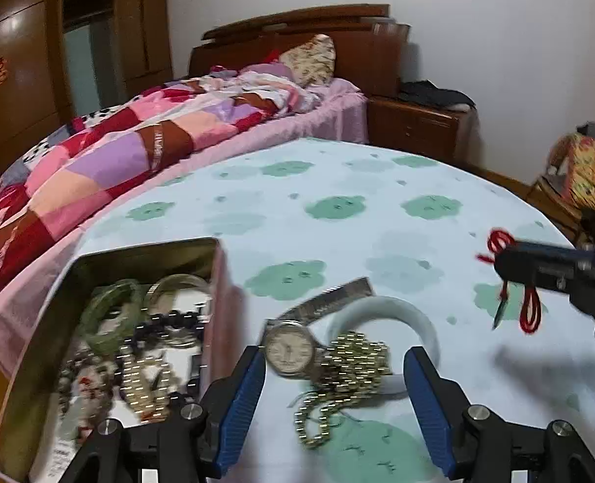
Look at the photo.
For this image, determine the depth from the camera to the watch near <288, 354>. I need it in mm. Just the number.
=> 177
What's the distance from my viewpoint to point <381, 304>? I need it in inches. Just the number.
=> 7.9
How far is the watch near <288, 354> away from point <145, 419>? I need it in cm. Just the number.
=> 9.6
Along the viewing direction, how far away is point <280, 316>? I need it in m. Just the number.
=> 0.203
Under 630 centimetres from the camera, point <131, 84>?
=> yes
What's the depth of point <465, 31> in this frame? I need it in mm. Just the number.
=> 1210
